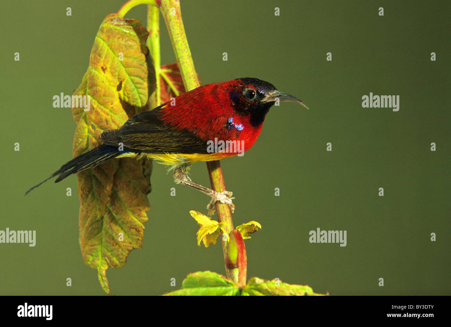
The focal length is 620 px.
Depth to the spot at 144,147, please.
The spot at 144,147 sits about 25.8 centimeters away.
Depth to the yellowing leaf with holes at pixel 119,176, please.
The yellowing leaf with holes at pixel 119,176 sits about 25.9 centimeters away.
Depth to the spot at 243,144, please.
The spot at 243,144 sits about 25.9 centimeters away.
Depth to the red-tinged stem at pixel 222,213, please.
The red-tinged stem at pixel 222,213 sits about 22.8 centimeters away.
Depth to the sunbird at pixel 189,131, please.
The sunbird at pixel 189,131 sits about 25.7 centimeters away.
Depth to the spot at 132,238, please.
The spot at 132,238 sits about 25.5 centimeters away.
